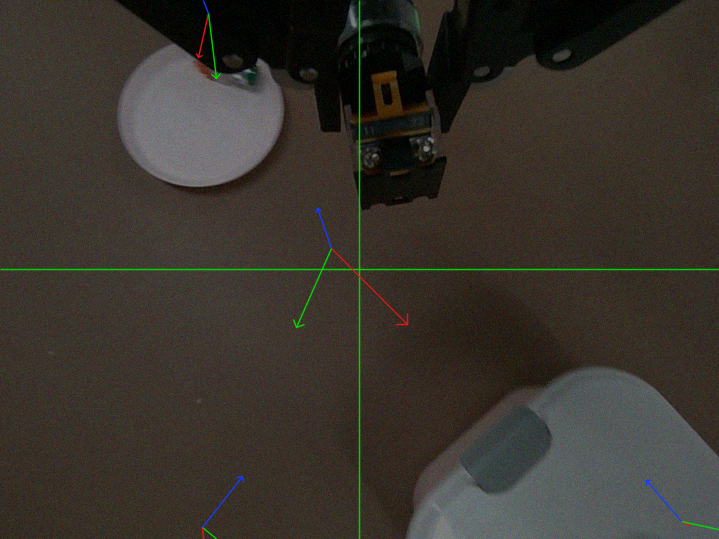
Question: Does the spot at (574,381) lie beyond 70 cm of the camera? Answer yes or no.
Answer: no

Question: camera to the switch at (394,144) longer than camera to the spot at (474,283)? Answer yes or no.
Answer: no

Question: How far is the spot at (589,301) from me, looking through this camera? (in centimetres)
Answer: 49.6 cm

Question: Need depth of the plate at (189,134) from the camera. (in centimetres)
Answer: 50.8 cm

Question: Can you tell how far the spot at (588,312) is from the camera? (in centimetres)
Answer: 49.4 cm

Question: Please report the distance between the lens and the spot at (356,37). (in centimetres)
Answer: 13.6 cm

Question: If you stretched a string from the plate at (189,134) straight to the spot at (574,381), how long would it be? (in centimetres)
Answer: 47.2 cm

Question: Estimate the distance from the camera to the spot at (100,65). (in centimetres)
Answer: 52.1 cm

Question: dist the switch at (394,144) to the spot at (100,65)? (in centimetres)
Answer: 54.6 cm

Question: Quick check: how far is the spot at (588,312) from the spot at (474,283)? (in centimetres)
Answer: 13.5 cm

